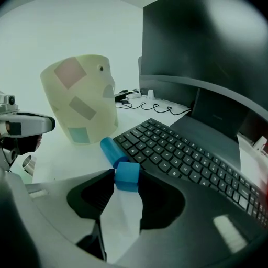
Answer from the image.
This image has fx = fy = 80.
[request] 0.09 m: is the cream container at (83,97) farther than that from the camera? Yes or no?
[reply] Yes.
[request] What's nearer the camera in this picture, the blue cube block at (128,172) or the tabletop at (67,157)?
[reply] blue cube block
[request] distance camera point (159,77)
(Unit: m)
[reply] 0.201
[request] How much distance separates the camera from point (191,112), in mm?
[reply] 278
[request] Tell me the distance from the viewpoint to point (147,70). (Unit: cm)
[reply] 21.8
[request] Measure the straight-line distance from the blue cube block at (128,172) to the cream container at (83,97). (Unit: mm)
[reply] 146
